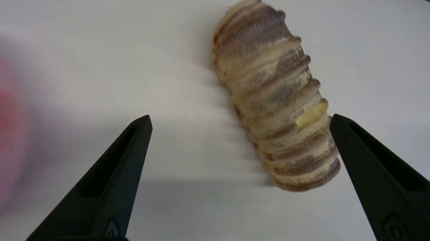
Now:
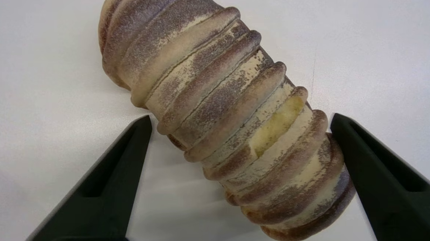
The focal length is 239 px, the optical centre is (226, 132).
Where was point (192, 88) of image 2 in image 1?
[275, 80]
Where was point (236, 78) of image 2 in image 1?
[296, 81]
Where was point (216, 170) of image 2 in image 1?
[269, 134]
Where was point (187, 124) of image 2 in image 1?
[260, 101]
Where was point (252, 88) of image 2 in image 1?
[305, 90]
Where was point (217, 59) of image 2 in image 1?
[291, 67]
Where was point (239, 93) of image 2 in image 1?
[296, 91]
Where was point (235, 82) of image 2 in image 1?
[295, 84]
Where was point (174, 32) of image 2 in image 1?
[270, 43]
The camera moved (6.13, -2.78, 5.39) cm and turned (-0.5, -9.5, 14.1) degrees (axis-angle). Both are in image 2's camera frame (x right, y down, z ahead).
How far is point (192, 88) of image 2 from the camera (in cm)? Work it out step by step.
Same point in image 1: (275, 80)
Lens distortion: small
Corrected for the turn = (275, 80) rotated by (0.5, 9.5, -14.1) degrees = (302, 60)
Parallax in x = 302 − 192 = 110 px
Pixels from centre = 302 − 226 = 76 px
Depth = (focal length × move right − pixels from centre × move ahead) ÷ parallax = (239 × 6.13 − 76 × 5.39) ÷ 110 = (1465.07 − 409.64) ÷ 110 = 1055.43 ÷ 110 = 9.6 cm
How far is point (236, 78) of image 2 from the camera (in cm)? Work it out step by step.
Same point in image 1: (296, 81)
Lens distortion: small
Corrected for the turn = (296, 81) rotated by (0.5, 9.5, -14.1) degrees = (325, 54)
Parallax in x = 325 − 236 = 89 px
Pixels from centre = 325 − 226 = 99 px
Depth = (focal length × move right − pixels from centre × move ahead) ÷ parallax = (239 × 6.13 − 99 × 5.39) ÷ 89 = (1465.07 − 533.61) ÷ 89 = 931.46 ÷ 89 = 10.5 cm
